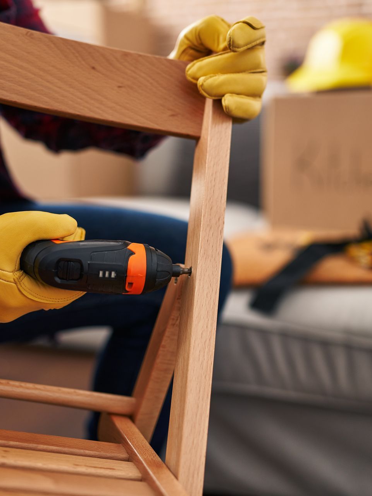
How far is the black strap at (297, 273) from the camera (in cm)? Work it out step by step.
Edge pixels: (262, 314), (346, 239)
Actual size ≈ 19.3 cm
Size in the image = √((346 − 262)² + (314 − 239)²) = 113 px
Focal length ≈ 500 px
Distance = focal length × actual size / size in the image = 500 × 19.3 / 113 = 85.4 cm
